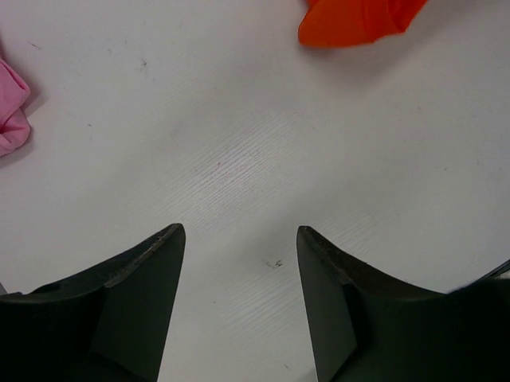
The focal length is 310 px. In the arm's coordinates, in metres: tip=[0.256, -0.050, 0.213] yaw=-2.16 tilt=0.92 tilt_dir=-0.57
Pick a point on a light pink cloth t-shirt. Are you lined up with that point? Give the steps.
Light pink cloth t-shirt: pixel (14, 91)
Going straight down, the gripper lands at: (252, 218)
Offset right in the image ≈ -0.257 m
Offset up in the image ≈ 0.136 m
Image right, in the arm's axes = (cos(yaw), sin(yaw)) = (cos(-2.16), sin(-2.16)) = (-0.556, -0.831)
Image up, in the arm's axes = (-sin(yaw), cos(yaw)) = (0.831, -0.556)
Move = offset right × image right + offset up × image up = -0.257 × (-0.556, -0.831) + 0.136 × (0.831, -0.556) = (0.256, 0.138) m
Target = tip + move = (0.256, -0.050) + (0.256, 0.138) = (0.512, 0.088) m
Length of the move = √(0.256² + 0.138²) = 0.291 m
Lined up (within 0.02 m)? 0.291 ≥ 0.02, so no
